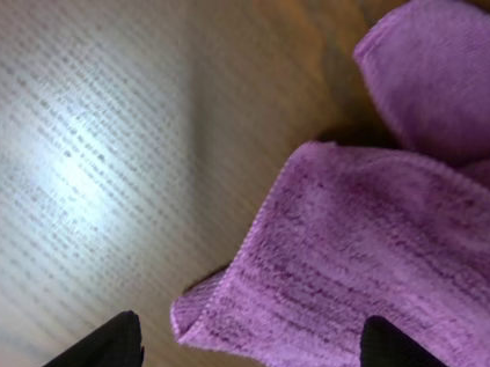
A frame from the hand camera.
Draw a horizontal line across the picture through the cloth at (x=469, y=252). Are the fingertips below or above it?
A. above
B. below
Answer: B
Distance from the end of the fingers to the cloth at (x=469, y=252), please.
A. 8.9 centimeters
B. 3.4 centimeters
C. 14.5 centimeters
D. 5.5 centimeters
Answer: A
